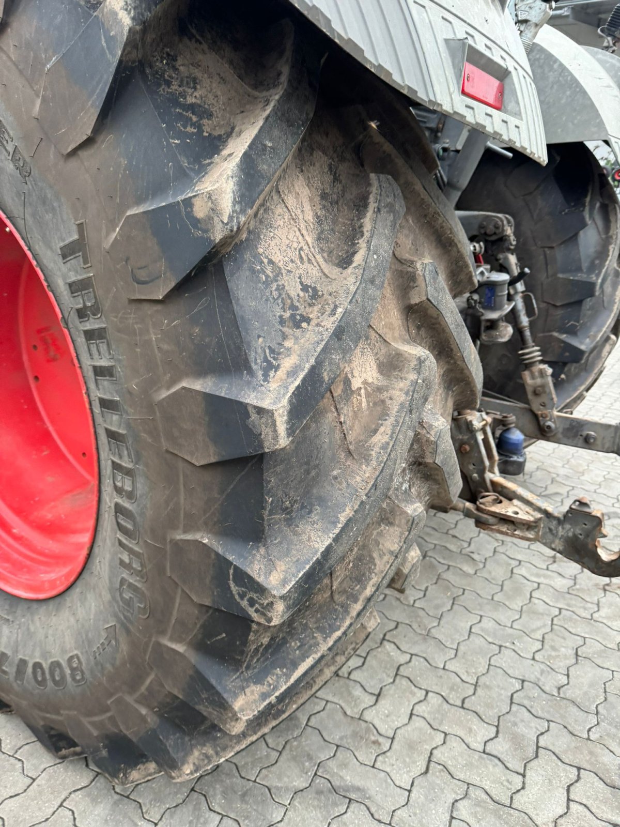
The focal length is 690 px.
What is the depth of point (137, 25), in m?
0.667
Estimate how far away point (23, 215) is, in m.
0.816
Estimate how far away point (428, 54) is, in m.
0.726
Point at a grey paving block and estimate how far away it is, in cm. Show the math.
Position in the image: (477, 769)
Opposite edges: (437, 747), (515, 791)
Size in the image = √((515 - 437)² + (791 - 747)²) = 90 px
Physical size ≈ 15.5 cm
Depth = focal length × physical size / size in the image = 690 × 15.5 / 90 = 118.8 cm
